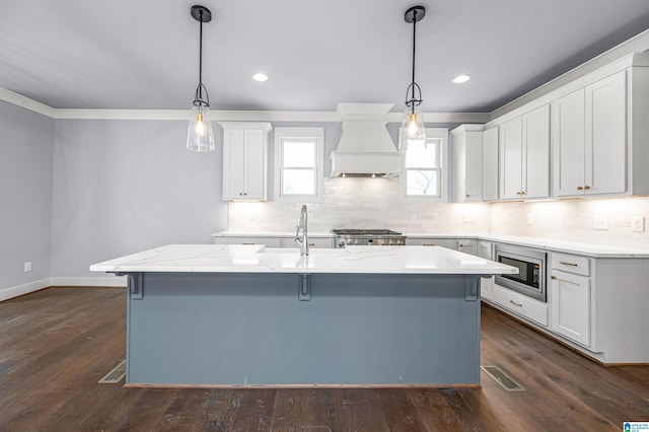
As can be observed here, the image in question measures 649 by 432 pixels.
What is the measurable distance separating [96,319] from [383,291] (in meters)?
3.18

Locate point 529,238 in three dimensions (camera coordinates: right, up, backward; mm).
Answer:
(2418, -269, -3895)

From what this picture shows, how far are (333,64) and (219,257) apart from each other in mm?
2214

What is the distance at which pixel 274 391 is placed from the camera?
7.13ft

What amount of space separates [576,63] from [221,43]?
3385 millimetres

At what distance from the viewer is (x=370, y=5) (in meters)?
2.35

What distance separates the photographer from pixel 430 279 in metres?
2.24

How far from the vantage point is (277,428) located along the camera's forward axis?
1810 mm

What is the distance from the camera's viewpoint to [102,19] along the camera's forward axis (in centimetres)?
255

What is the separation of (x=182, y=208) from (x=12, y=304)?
2244 mm

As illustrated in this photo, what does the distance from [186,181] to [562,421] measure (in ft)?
16.0

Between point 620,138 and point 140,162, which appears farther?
point 140,162

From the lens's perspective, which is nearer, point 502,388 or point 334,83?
point 502,388

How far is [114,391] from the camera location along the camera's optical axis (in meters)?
2.17

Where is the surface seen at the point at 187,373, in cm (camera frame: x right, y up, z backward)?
(-93, -106, -223)

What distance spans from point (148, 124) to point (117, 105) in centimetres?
44

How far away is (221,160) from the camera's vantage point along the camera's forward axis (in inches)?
194

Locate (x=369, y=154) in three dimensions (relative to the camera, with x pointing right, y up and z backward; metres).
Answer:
(0.58, 0.78, -4.22)

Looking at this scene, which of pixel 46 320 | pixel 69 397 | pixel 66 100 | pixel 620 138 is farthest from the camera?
pixel 66 100

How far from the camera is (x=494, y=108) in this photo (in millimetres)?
4660

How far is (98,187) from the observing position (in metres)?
4.92

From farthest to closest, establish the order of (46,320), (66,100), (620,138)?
(66,100) → (46,320) → (620,138)

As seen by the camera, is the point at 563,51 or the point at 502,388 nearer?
the point at 502,388
